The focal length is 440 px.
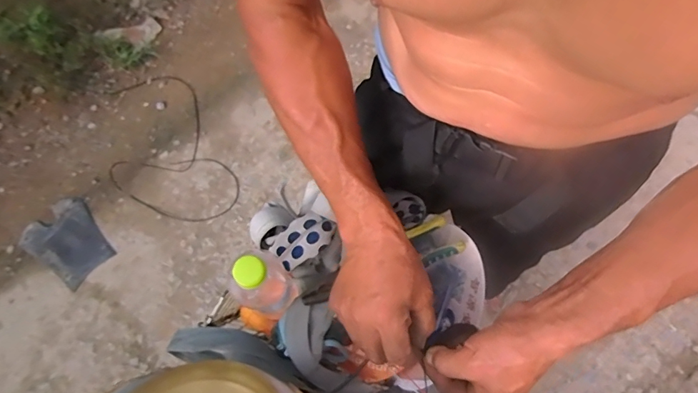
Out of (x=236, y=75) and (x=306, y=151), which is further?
(x=236, y=75)

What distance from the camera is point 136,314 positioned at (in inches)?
54.23

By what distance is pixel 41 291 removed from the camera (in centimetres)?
142.5

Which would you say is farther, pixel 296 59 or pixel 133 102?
pixel 133 102

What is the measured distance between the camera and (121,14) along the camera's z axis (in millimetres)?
1753

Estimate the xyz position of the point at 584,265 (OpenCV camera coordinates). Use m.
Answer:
(0.207, 0.060, 0.382)

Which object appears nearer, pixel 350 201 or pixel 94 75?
pixel 350 201

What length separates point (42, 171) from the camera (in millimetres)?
1597

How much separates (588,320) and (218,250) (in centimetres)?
124.1

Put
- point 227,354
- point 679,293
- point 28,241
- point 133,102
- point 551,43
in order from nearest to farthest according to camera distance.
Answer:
point 551,43 → point 679,293 → point 227,354 → point 28,241 → point 133,102

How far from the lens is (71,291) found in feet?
4.696

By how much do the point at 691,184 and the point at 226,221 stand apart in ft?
4.309

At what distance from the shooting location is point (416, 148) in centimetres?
44.9

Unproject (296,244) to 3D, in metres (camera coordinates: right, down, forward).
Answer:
(-0.058, 0.053, 0.485)

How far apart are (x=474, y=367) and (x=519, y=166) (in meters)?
0.184

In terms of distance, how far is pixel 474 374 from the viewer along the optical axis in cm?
37.3

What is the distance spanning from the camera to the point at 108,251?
1463mm

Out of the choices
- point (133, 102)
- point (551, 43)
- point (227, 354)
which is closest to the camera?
point (551, 43)

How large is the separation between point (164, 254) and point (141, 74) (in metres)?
0.747

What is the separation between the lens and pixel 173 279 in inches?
55.06

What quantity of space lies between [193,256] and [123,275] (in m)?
0.230

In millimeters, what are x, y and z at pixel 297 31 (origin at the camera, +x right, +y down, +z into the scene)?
(-45, -145, 387)

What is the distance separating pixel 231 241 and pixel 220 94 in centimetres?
62.1
